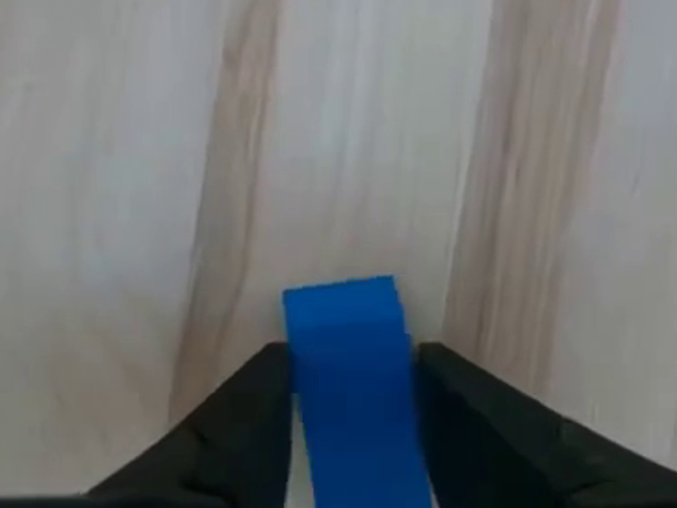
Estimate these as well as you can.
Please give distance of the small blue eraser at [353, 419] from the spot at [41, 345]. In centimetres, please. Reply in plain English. I get 5.4 cm.
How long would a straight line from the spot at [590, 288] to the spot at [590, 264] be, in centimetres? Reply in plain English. They're about 0.4 cm apart.
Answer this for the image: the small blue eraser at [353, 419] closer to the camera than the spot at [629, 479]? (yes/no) no
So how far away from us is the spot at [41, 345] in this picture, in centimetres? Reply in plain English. The camera is 9.8 cm from the spot at [41, 345].
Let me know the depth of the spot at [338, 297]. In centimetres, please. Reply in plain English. Its depth is about 10.1 cm.
